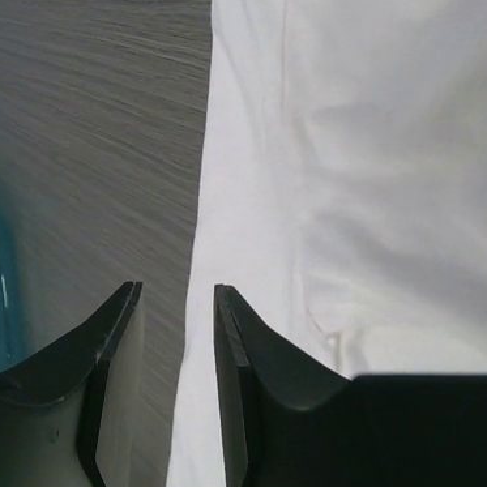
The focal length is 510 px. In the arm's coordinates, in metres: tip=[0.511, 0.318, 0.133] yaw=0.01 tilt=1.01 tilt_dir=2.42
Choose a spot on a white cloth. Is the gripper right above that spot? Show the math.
White cloth: at (400, 204)
Where the gripper would land: (370, 228)
Offset right in the picture: about 0.012 m
Offset up in the picture: about 0.013 m
Picture right, in the arm's axes = (cos(yaw), sin(yaw)) = (cos(0.01), sin(0.01)) = (1.000, 0.010)
Picture up, in the arm's axes = (-sin(yaw), cos(yaw)) = (-0.010, 1.000)
Move = offset right * picture right + offset up * picture up = 0.012 * (1.000, 0.010) + 0.013 * (-0.010, 1.000) = (0.012, 0.013) m
New position = tip + move = (0.511, 0.318) + (0.012, 0.013) = (0.523, 0.331) m
Length of the move = sqrt(0.012^2 + 0.013^2) = 0.018 m
Lined up (within 0.02 m)? 0.018 < 0.02, so yes
